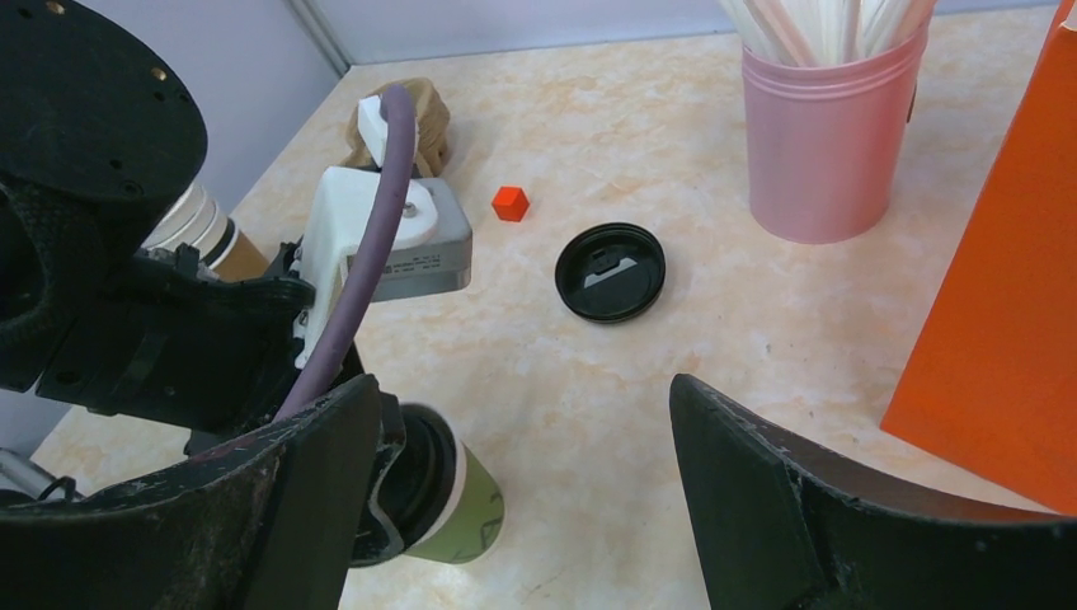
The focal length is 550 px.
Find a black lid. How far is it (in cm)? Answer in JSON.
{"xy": [611, 263], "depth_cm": 47.4}
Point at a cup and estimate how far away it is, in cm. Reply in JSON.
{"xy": [824, 113], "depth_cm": 34.3}
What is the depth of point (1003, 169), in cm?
18.7
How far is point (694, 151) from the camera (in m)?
0.54
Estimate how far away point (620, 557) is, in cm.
35.4
